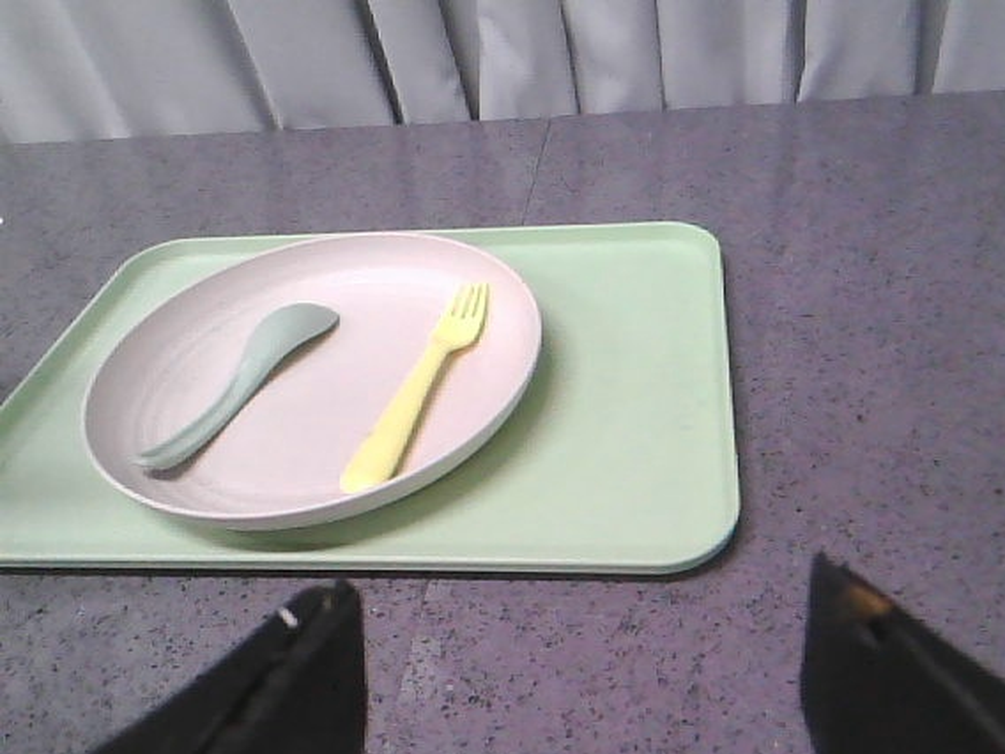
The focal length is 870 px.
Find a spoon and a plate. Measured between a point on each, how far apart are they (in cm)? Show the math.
Spoon: pixel (292, 326), depth: about 47.8 cm
Plate: pixel (266, 477), depth: about 41.2 cm
Offset in the image plane: about 7.7 cm
Depth offset = 47.8 - 41.2 = 6.6 cm
Distance = sqrt(offset in the image plane^2 + depth offset^2) = sqrt(7.7^2 + 6.6^2) = 10.1 cm
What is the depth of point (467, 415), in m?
0.430
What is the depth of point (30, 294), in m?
0.572
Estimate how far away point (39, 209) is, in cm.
66.8
